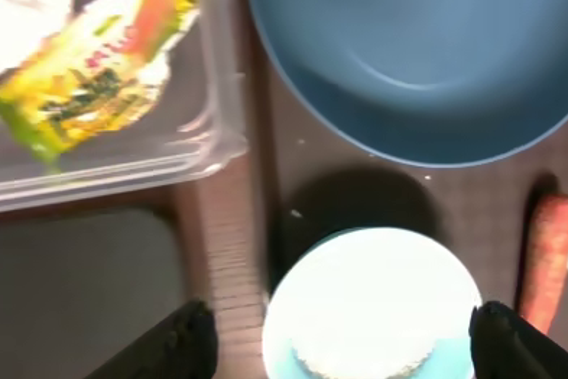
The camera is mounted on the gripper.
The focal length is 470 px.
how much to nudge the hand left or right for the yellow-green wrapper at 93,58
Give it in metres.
Around 0.131 metres left.
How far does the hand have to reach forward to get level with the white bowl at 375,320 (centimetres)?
Still 14.1 centimetres.
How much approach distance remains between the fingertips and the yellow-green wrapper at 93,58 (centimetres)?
That'd be 17.3 centimetres.
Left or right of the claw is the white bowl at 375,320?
Going by the photo, right.
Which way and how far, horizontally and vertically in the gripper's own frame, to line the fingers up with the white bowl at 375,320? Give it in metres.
It's 0.020 metres right and 0.139 metres down in the gripper's frame.
